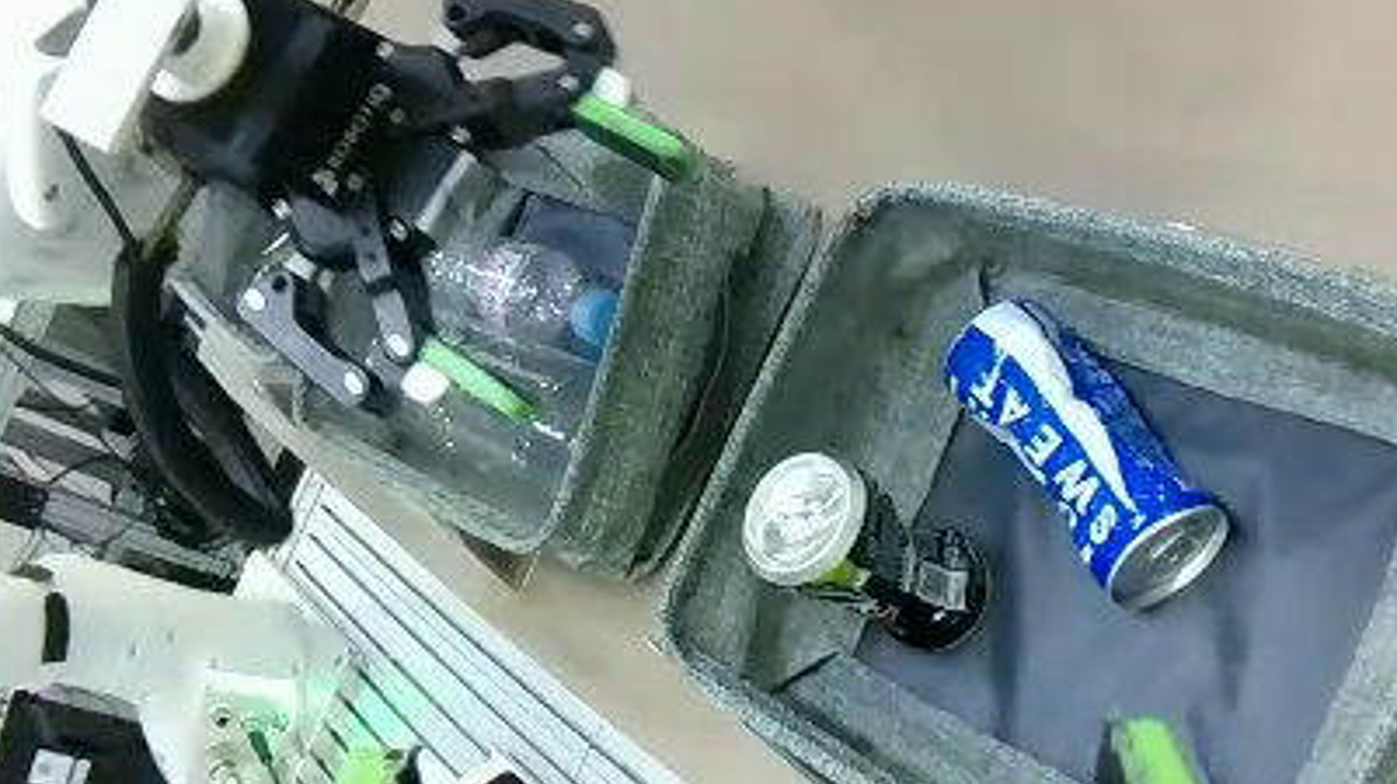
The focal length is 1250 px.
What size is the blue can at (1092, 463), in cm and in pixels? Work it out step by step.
Actual size ≈ 13.2 cm
Endpoints: (977, 320), (1190, 583)
Size in pixels = sqrt((1190 - 977)^2 + (583 - 320)^2) = 338 px
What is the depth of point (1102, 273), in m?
0.484
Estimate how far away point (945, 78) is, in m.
0.632
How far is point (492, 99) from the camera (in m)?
0.399
